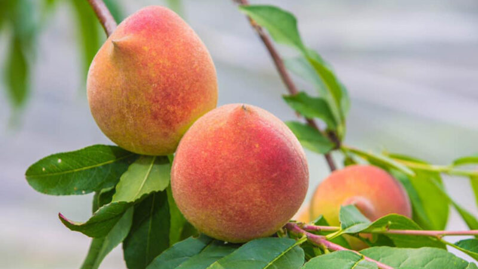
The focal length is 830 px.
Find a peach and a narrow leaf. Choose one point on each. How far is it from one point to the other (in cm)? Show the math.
Peach: pixel (151, 82), depth: about 37.9 cm
Narrow leaf: pixel (79, 170), depth: about 40.8 cm
Difference in the image plane: about 5.6 cm
Depth difference = 40.8 - 37.9 = 2.9 cm
Straight-line distance = sqrt(difference in the image plane^2 + depth difference^2) = sqrt(5.6^2 + 2.9^2) = 6.3 cm
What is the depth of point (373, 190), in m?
0.473
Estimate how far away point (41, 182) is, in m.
0.399
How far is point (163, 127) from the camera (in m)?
0.384
